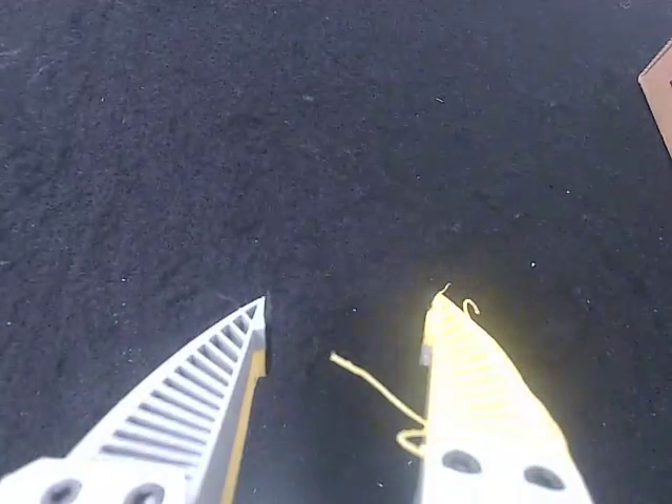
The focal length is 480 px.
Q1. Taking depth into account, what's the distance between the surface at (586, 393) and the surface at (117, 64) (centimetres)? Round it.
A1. 26 centimetres

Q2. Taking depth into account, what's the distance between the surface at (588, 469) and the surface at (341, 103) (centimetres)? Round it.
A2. 19 centimetres

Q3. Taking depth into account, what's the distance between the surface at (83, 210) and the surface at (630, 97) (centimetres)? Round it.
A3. 28 centimetres

